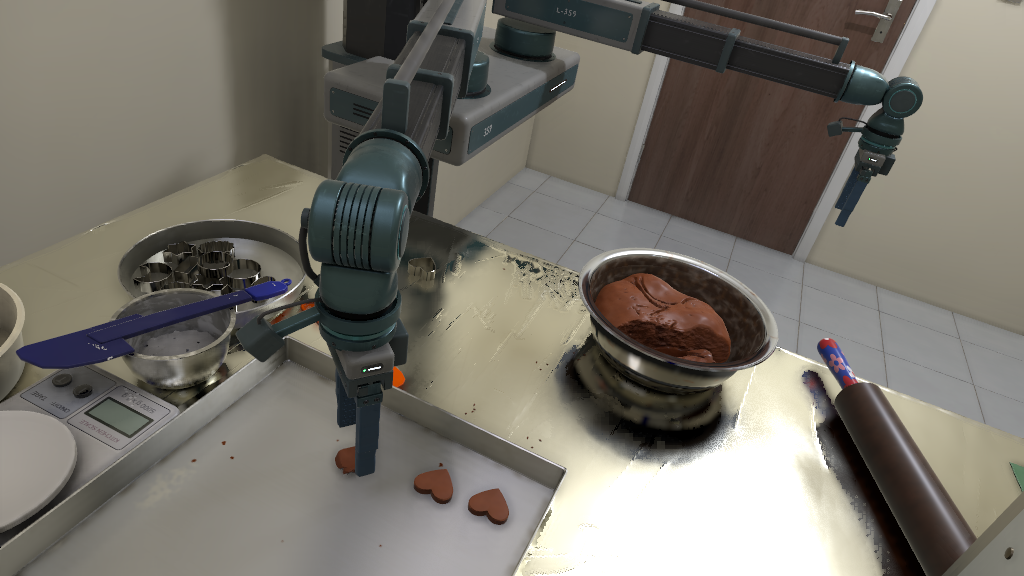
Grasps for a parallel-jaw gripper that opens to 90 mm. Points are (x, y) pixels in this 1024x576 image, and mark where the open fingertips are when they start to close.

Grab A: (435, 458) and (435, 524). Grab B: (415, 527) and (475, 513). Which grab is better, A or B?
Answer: A

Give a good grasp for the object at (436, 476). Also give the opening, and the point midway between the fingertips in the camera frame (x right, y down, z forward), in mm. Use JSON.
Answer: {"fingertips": [[400, 485], [464, 494]], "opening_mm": 64, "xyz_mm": [-79, 201, 637]}

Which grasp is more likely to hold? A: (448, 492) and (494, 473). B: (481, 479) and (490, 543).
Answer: B

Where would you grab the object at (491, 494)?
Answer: [[458, 504], [515, 510]]

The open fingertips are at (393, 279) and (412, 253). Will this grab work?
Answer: No

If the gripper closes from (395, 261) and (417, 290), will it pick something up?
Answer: No

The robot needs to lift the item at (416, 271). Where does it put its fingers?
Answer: [[392, 273], [448, 267]]

